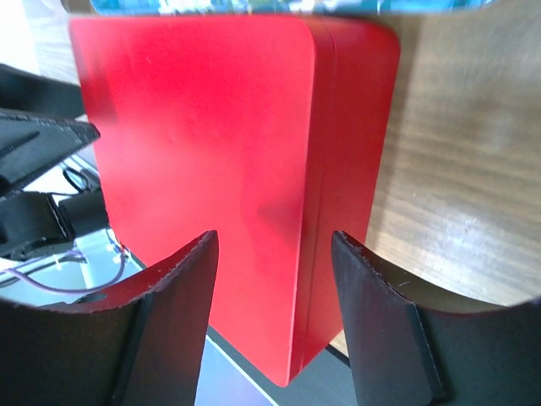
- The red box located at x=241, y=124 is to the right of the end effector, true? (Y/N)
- N
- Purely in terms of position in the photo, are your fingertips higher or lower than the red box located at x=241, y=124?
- lower
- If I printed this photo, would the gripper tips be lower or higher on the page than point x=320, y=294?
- higher
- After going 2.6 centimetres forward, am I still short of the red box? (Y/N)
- Y
